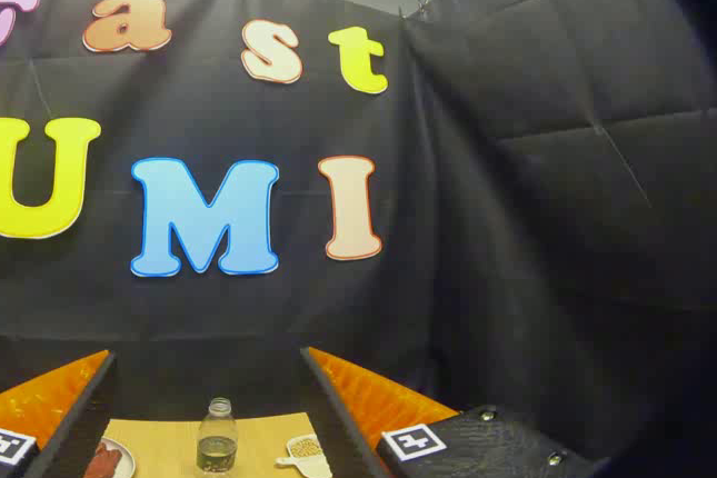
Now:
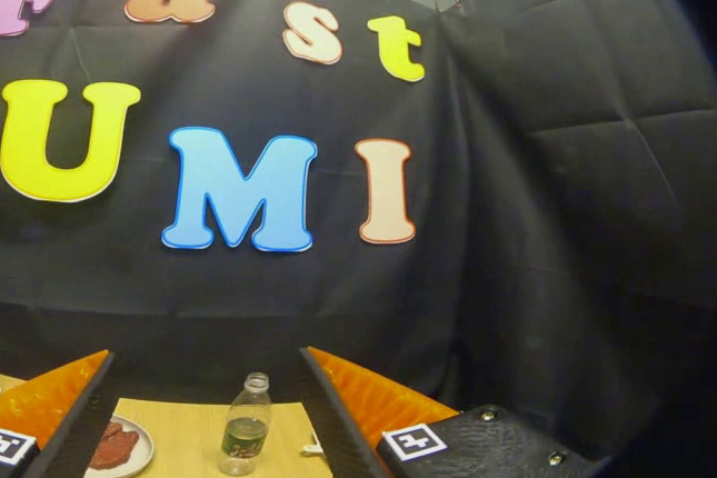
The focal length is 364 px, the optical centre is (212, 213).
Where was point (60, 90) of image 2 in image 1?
[22, 128]
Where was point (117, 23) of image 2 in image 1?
[75, 54]
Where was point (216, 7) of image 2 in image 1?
[173, 32]
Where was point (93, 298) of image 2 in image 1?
[70, 327]
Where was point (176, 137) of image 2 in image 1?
[138, 169]
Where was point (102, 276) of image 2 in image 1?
[77, 306]
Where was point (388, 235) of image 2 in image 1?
[354, 251]
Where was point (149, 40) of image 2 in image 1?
[108, 70]
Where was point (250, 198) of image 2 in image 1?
[214, 224]
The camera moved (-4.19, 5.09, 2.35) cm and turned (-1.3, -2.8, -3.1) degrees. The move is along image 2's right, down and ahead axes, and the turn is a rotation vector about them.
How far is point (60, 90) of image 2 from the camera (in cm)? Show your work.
In image 1: (22, 128)
Lens distortion: too large to triangulate
Depth by eye: about 75.4 cm
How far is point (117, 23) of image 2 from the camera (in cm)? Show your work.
In image 1: (75, 54)
Lens distortion: too large to triangulate
Depth by eye: about 79.4 cm
